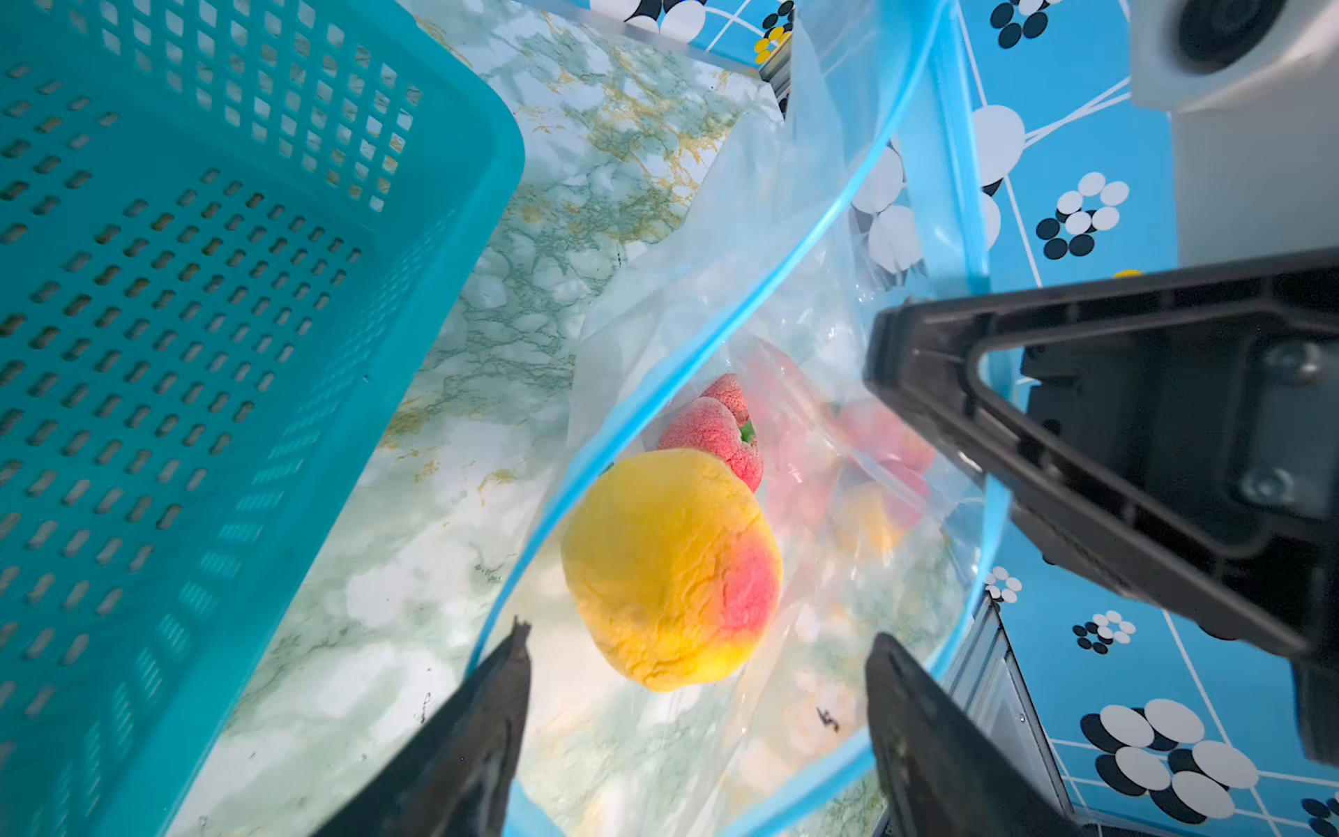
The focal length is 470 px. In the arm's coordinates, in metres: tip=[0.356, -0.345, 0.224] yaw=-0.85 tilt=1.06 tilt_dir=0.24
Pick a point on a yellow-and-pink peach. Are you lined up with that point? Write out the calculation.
Yellow-and-pink peach: at (670, 568)
Spot straight below the gripper: (435, 633)
Offset right in the image: about 0.017 m
Offset up in the image: about 0.020 m
Image right, in the arm's axes = (cos(yaw), sin(yaw)) = (cos(-0.85), sin(-0.85)) = (0.660, -0.751)
Image up, in the arm's axes = (-sin(yaw), cos(yaw)) = (0.751, 0.660)
Move = offset right * image right + offset up * image up = 0.017 * (0.660, -0.751) + 0.020 * (0.751, 0.660) = (0.026, 0.000) m
New position = tip + move = (0.356, -0.345) + (0.026, 0.000) = (0.382, -0.345) m
Distance to move = sqrt(0.026^2 + 0.000^2) = 0.026 m
Lined up (within 0.02 m)? 0.026 >= 0.02, so no
